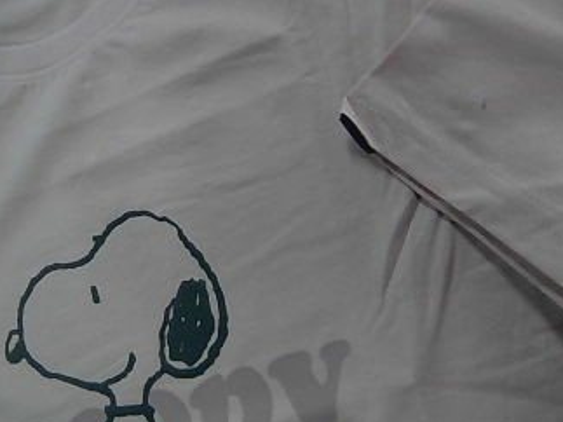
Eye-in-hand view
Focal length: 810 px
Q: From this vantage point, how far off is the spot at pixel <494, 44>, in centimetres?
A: About 30.5 centimeters.
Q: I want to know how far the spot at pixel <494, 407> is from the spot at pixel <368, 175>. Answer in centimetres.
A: About 9.5 centimeters.
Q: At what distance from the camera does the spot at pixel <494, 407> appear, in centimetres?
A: About 29.1 centimeters.
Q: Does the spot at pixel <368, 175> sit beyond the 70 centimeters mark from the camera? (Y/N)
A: N.
